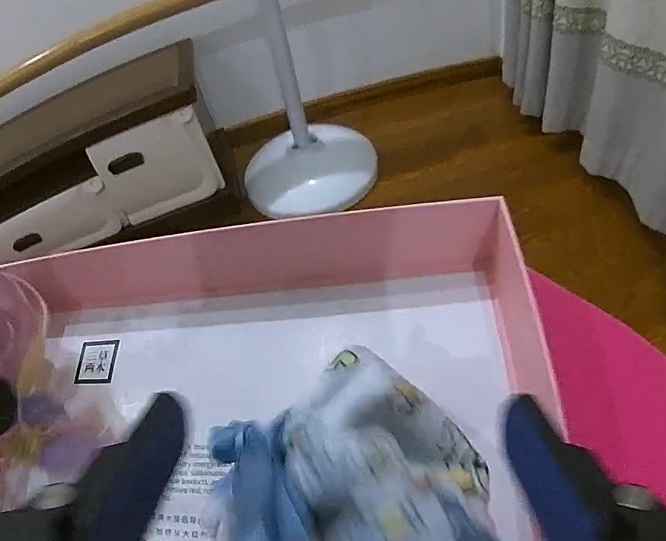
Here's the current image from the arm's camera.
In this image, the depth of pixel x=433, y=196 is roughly 1.26 m.
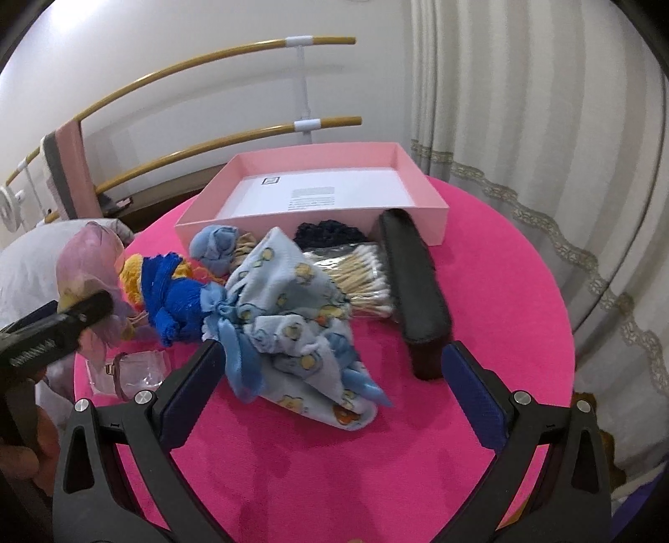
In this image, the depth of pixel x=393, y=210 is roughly 0.22 m.
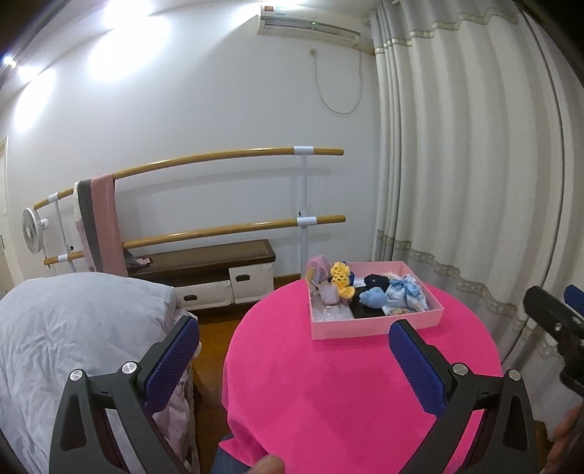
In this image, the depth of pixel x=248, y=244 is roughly 1.68 m.
